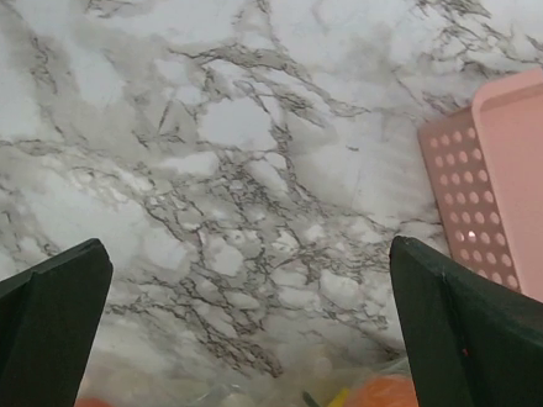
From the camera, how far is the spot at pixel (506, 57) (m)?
0.41
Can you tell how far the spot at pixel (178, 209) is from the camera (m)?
0.34
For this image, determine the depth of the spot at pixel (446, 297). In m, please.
0.11
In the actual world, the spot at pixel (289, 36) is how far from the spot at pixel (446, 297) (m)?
0.30
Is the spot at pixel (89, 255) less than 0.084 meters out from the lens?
no
